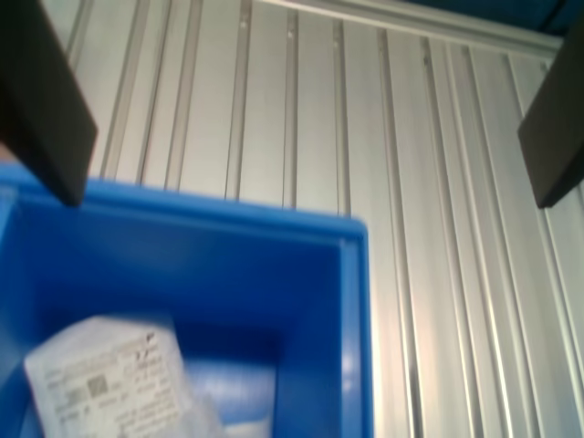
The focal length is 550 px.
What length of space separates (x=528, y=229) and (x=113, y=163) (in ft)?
1.00

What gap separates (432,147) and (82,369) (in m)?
0.30

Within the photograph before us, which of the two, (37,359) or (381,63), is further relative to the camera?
(381,63)

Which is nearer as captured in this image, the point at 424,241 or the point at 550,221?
the point at 424,241

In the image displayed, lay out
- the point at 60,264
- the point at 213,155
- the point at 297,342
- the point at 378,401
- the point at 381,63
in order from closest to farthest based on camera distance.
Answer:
the point at 60,264, the point at 297,342, the point at 378,401, the point at 213,155, the point at 381,63

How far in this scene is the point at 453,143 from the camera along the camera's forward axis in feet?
1.48

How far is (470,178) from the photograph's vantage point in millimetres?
437

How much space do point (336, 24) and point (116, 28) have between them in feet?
0.60

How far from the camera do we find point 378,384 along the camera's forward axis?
1.110 feet

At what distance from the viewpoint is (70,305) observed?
0.30 metres

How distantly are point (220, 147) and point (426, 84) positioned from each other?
0.640 feet

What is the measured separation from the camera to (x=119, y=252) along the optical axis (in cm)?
24.6

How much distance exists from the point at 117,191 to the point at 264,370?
0.15 meters

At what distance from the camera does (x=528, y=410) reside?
1.166ft

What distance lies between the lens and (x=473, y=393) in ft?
1.15

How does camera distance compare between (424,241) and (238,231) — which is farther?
(424,241)

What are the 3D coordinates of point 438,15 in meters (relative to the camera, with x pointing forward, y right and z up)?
(0.519, 0.135, 0.183)

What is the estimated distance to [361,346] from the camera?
0.721 feet

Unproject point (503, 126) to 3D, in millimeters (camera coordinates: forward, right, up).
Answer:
(474, 178, 73)

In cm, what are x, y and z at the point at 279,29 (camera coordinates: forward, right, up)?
(46.1, -1.0, 15.1)

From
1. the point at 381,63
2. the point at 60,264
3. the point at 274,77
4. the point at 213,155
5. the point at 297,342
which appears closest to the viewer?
the point at 60,264

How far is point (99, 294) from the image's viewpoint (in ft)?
0.94

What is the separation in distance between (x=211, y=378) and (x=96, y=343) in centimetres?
7.1
